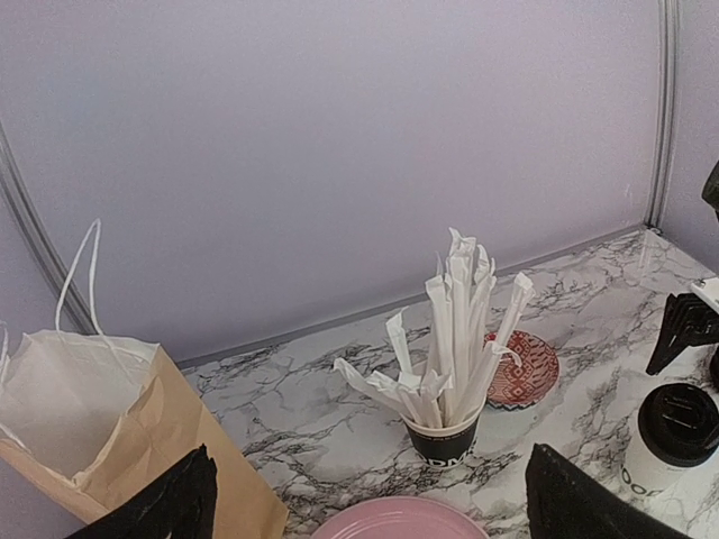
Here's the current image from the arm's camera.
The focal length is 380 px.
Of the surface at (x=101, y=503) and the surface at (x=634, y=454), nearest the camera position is the surface at (x=101, y=503).
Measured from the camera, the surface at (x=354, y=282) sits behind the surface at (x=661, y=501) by 36.1cm.
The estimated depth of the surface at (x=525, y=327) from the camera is 53.7cm.
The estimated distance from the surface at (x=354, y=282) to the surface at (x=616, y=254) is 51.5cm.
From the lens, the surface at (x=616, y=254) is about 63.7cm away.
